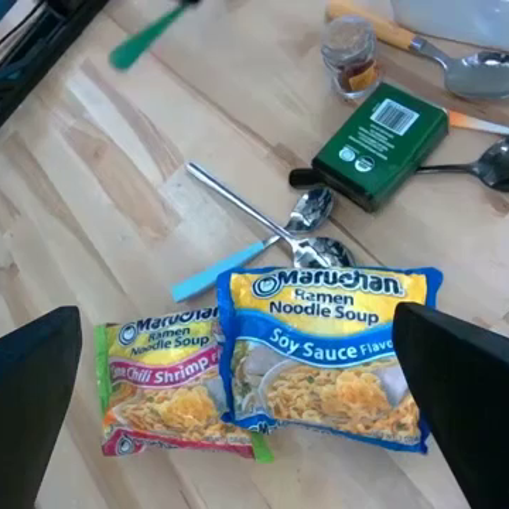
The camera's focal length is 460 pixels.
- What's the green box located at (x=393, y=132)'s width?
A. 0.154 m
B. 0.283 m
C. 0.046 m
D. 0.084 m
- D
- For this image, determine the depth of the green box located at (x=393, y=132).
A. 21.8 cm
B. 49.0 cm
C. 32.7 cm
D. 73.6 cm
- C
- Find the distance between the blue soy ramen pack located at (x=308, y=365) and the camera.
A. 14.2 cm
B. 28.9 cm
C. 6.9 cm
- B
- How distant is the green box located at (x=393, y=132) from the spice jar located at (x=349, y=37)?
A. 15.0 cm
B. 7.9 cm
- B
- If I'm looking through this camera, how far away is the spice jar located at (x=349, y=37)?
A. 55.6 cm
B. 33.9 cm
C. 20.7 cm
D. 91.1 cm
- B
